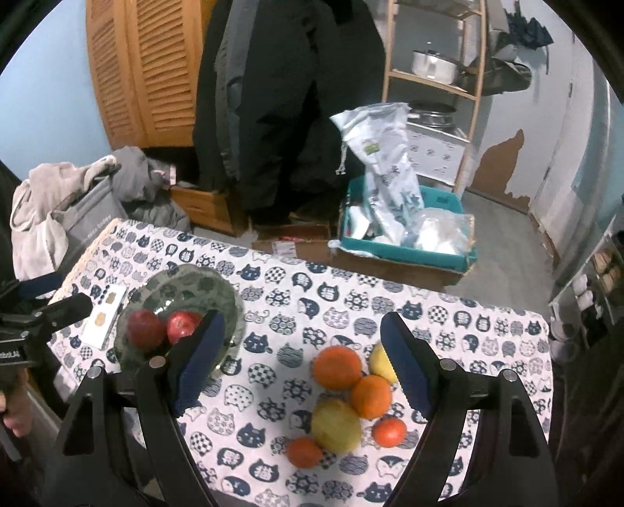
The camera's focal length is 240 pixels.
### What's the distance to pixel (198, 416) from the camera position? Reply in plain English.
In this image, the depth of pixel (198, 416) is roughly 26.0 centimetres.

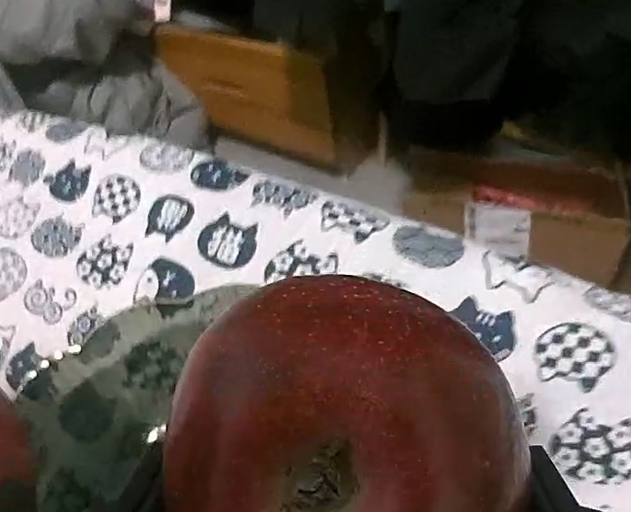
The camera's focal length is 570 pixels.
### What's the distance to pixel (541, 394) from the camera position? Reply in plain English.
In this image, the depth of pixel (541, 394) is roughly 24.6 centimetres.

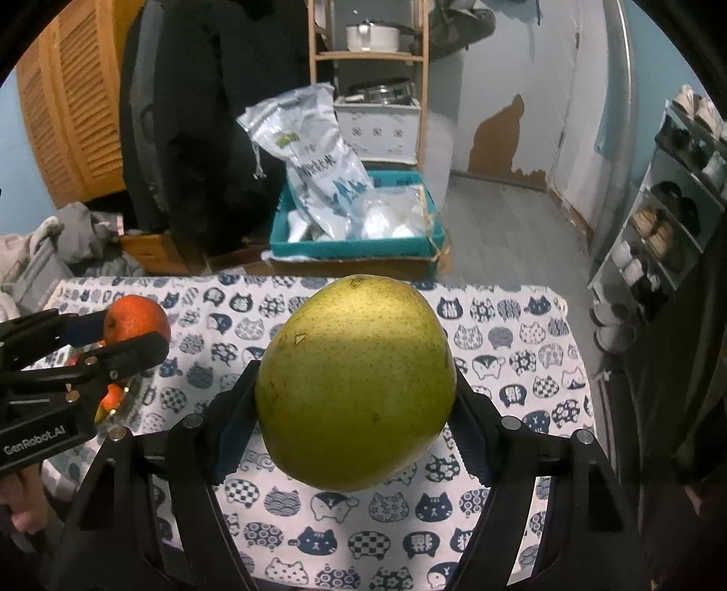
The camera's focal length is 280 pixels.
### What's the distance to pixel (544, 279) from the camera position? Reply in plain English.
In this image, the depth of pixel (544, 279) is roughly 93.7 centimetres.

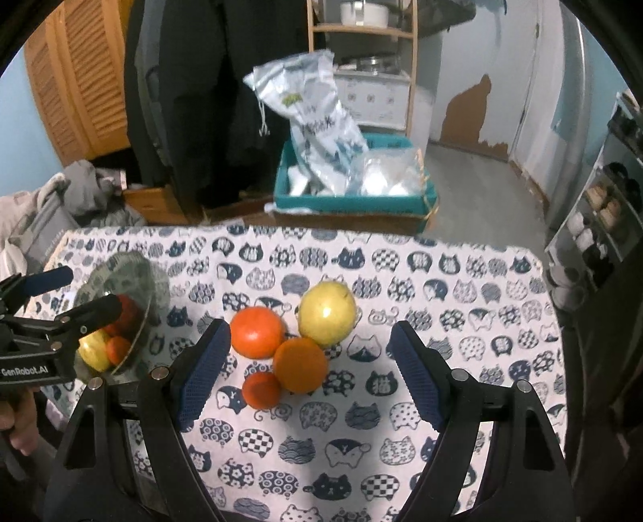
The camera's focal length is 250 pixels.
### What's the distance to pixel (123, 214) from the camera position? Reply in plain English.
In this image, the depth of pixel (123, 214) is roughly 81.6 centimetres.

